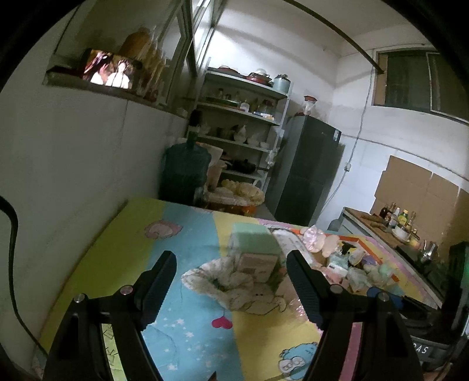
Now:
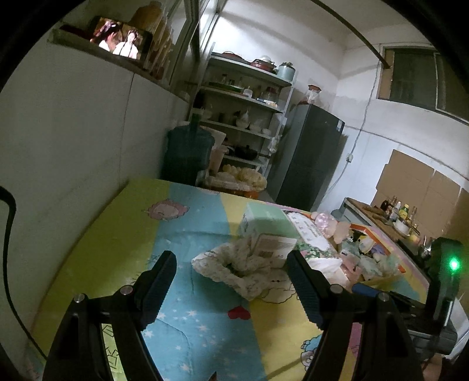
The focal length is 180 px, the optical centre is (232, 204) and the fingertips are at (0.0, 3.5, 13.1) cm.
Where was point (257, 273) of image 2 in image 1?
[240, 288]
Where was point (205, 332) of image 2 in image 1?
[190, 338]
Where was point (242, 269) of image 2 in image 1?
[226, 284]
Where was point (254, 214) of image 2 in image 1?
[239, 234]
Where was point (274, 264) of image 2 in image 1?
[258, 279]
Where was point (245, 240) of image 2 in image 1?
[230, 258]
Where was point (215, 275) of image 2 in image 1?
[201, 289]
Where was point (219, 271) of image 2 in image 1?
[204, 286]
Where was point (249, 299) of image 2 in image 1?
[231, 311]
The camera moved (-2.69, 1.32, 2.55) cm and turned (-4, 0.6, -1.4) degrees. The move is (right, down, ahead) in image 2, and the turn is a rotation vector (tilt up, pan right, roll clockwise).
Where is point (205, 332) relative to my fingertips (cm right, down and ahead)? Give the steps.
Same point in image 1: (190, 338)
Lens distortion: too large to triangulate
Estimated depth ~ 15.0 cm
Right of the camera ~ -2.8 cm
Down from the camera ~ 13.2 cm
Offset = (right, down, depth) - fingertips = (-2.8, 13.2, 15.0) - (0.0, 3.5, 13.1) = (-2.8, 9.7, 1.9) cm
If I closed now, would that point be between the fingertips? no
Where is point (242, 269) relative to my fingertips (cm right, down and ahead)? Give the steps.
Same point in image 1: (226, 284)
Lens distortion: too large to triangulate
Estimated depth ~ 21.7 cm
Right of the camera ~ 1.2 cm
Down from the camera ~ 8.2 cm
Offset = (right, down, depth) - fingertips = (1.2, 8.2, 21.7) - (0.0, 3.5, 13.1) = (1.2, 4.7, 8.6) cm
If I closed now, would that point be between the fingertips? no
